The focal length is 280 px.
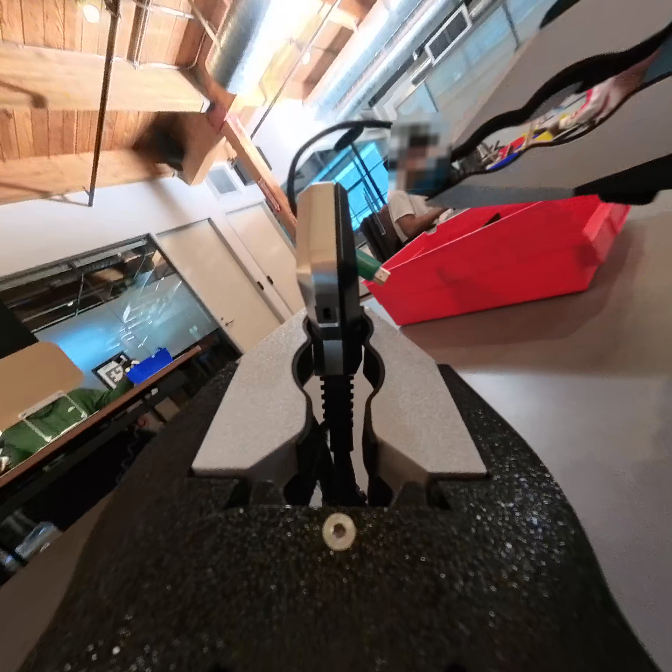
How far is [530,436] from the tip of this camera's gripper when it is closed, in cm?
15.3

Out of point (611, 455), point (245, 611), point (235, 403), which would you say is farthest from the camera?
point (611, 455)

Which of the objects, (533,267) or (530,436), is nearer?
(530,436)

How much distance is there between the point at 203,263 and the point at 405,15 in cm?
412.1

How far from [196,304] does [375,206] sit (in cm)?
318.0

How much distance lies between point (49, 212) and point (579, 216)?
4.517 meters

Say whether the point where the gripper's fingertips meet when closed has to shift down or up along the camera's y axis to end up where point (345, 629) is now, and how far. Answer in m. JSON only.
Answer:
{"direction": "down", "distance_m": 0.056}

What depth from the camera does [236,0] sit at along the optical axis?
81.80 inches

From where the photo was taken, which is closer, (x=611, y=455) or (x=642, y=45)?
(x=642, y=45)

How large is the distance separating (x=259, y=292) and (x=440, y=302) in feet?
15.120

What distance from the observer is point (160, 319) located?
361.6 centimetres

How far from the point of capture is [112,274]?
3.398 metres

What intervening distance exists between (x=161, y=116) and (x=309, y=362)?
4.887 metres

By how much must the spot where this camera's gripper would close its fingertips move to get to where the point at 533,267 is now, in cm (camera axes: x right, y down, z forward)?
(20.4, -5.5, 14.0)

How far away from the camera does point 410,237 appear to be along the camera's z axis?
203.1 cm

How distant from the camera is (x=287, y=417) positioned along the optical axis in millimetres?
76

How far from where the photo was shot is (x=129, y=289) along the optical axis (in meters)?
3.475

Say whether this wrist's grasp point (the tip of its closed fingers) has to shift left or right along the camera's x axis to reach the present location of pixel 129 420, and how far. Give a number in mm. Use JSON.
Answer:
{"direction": "left", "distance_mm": 992}

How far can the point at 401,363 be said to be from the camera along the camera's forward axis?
95mm

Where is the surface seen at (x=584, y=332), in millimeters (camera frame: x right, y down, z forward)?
(208, -3, 236)

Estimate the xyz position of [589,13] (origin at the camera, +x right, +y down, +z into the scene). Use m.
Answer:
(0.091, -0.116, 0.102)

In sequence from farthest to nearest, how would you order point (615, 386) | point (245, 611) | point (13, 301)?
point (13, 301) > point (615, 386) > point (245, 611)

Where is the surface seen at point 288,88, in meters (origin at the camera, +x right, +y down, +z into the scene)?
(-0.735, -3.804, 4.338)

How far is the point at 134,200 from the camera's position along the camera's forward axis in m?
3.704

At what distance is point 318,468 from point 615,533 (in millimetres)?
133

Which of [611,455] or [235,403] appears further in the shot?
[611,455]

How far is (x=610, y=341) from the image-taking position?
0.697 feet
